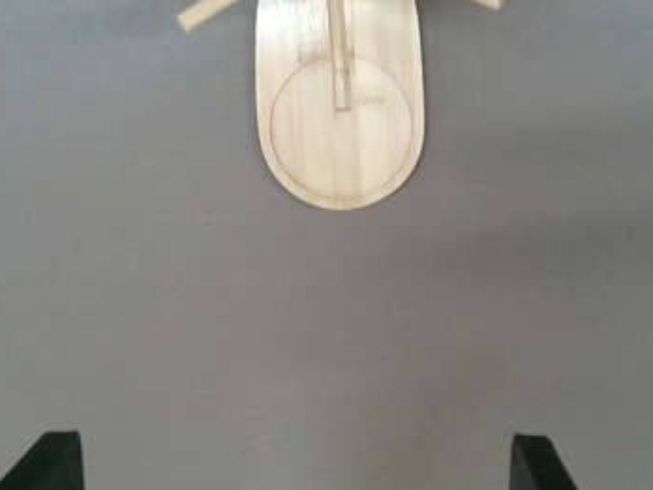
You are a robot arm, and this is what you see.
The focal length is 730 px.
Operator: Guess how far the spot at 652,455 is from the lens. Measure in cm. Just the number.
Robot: 67.5
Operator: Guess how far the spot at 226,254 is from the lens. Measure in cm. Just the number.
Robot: 63.6
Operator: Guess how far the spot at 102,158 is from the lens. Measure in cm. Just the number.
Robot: 61.7
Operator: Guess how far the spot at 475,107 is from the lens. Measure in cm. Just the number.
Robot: 60.2
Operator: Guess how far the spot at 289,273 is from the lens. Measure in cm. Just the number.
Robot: 63.8
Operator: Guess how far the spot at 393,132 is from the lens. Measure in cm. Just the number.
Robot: 59.8
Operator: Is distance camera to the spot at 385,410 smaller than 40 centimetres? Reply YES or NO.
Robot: NO
